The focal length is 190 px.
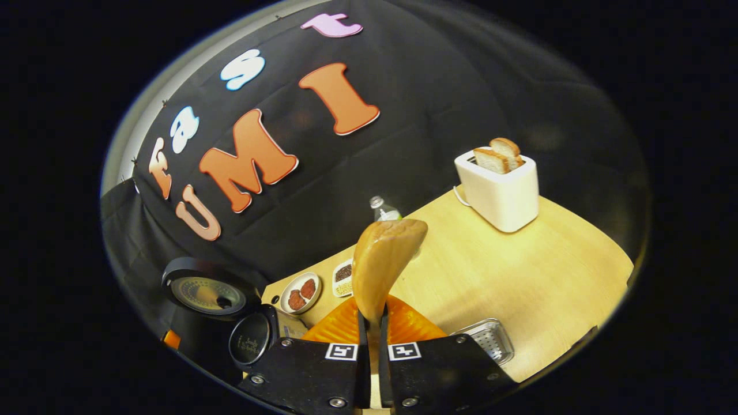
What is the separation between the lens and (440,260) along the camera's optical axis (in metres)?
0.413

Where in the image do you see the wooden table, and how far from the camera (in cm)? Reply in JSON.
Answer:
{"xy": [519, 276], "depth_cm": 24.2}

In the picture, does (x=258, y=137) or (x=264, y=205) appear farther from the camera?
(x=264, y=205)

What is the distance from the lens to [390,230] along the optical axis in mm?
89

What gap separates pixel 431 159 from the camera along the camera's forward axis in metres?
0.614

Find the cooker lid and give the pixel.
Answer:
(204,294)

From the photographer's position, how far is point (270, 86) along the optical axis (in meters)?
0.428

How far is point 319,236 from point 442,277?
0.520 meters

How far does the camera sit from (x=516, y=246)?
0.300 metres

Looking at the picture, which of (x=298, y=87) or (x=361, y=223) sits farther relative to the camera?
(x=361, y=223)

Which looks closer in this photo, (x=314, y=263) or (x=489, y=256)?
(x=489, y=256)

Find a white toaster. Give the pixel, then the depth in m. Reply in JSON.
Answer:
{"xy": [499, 190], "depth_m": 0.291}

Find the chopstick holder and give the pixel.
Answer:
[487,340]

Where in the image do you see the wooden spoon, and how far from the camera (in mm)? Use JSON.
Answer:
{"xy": [383, 259], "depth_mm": 87}

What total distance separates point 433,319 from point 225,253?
3.362 ft

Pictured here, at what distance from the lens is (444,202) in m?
0.615

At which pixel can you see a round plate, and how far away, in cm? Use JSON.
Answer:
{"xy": [301, 293], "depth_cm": 56.7}

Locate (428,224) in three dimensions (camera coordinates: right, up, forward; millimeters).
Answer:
(184, -47, 563)

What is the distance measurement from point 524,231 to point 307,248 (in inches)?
30.71

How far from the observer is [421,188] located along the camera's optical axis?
2.179 ft

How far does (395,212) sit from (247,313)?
47.8cm

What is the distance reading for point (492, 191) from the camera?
0.317 m

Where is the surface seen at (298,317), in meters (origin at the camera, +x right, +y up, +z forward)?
(-0.237, -0.395, 0.478)
